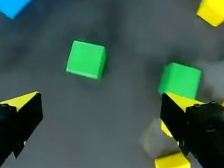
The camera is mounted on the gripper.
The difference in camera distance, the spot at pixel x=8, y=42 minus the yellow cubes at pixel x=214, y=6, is 1.8 inches.
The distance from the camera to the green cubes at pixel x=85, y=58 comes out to 5.8 inches.
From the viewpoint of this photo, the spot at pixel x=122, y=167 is 6.6 inches away.
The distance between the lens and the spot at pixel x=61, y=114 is 6.9 inches.
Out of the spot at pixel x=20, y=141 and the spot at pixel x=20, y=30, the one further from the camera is the spot at pixel x=20, y=30.
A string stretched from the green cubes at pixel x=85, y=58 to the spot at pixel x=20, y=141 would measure 3.6 inches.
